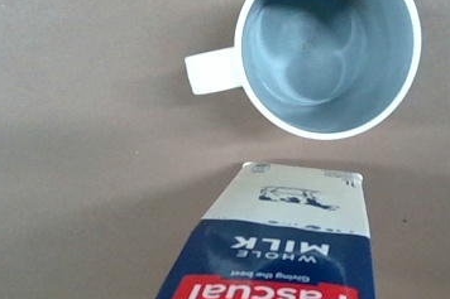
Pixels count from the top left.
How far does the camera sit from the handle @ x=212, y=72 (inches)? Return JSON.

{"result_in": 8.9}

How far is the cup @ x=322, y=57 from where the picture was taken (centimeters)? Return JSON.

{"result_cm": 30.3}

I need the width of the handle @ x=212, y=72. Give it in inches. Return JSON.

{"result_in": 0.7}

